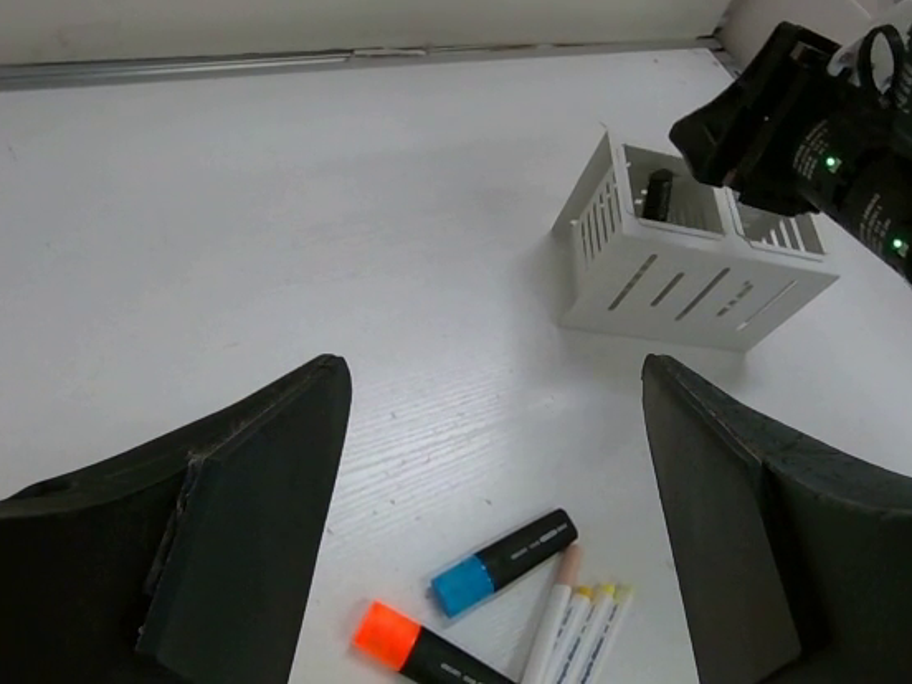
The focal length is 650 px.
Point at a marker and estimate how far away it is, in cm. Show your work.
Pixel: (486, 572)
Opposite edges: (438, 601), (571, 521)
Span in the image = √((571 − 438)² + (601 − 521)²) = 155 px
Actual span ≈ 10.2 cm
Distance from the camera = focal length × actual span / span in the image = 650 × 10.2 / 155 = 42.8 cm
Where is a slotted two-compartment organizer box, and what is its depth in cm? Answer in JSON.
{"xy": [709, 278], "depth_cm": 48.8}
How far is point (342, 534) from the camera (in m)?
0.406
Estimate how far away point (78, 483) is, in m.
0.077
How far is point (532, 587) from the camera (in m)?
0.423
